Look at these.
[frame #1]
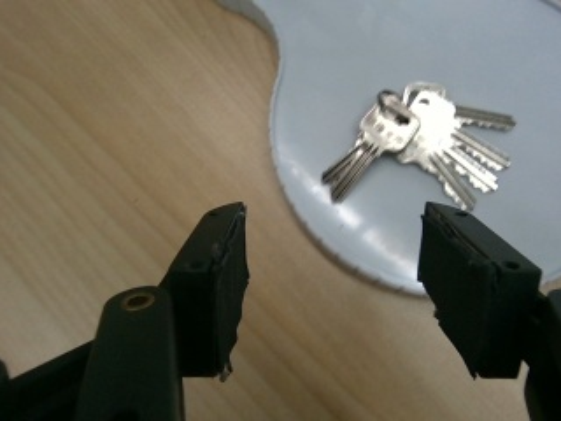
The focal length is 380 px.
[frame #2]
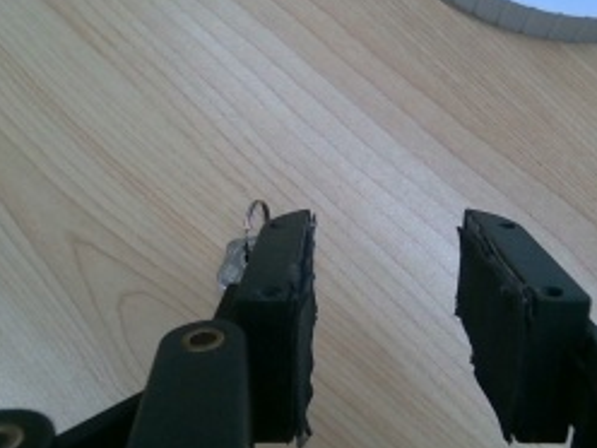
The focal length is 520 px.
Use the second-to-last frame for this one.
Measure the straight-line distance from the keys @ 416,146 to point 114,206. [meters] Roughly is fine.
0.15 metres
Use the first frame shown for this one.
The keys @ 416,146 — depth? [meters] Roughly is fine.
0.17 metres
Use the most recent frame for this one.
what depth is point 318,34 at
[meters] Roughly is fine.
0.21 metres
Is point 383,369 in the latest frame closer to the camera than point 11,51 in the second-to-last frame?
yep
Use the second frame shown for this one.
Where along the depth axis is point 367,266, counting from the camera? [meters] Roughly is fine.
0.19 metres
